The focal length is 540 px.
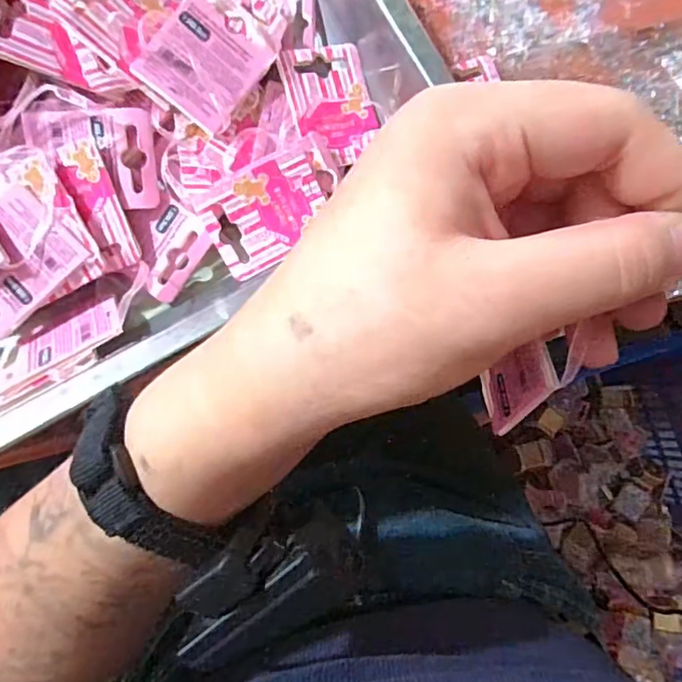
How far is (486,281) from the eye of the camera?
11.8cm

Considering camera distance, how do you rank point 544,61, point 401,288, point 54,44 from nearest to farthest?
point 401,288, point 54,44, point 544,61

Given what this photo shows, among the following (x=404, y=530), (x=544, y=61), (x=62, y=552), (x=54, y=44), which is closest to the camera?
(x=62, y=552)

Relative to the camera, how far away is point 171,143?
0.886 ft

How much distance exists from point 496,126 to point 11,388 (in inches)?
8.71

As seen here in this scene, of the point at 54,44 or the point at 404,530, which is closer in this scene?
the point at 54,44

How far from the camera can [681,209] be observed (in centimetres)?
13.1

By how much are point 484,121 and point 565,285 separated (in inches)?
1.61

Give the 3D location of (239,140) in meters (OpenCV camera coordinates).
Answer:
(-0.049, -0.097, 0.271)

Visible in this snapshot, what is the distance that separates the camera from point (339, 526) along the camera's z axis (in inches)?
13.48

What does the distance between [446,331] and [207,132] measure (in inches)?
7.78

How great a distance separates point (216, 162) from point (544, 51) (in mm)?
206

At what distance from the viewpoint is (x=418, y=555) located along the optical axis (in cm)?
34.4

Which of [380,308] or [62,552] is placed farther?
[62,552]

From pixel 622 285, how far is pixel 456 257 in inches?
1.57

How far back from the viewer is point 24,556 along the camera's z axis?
188 mm

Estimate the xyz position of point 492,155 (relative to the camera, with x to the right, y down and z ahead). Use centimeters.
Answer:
(3.5, -4.2, 12.3)

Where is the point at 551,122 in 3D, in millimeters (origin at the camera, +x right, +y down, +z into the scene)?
(48, -49, 123)

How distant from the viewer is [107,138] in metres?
0.263

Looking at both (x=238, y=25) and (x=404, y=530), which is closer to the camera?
(x=238, y=25)

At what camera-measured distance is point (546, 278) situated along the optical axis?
0.119m

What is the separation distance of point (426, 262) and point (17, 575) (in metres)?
0.177

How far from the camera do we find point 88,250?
0.844ft
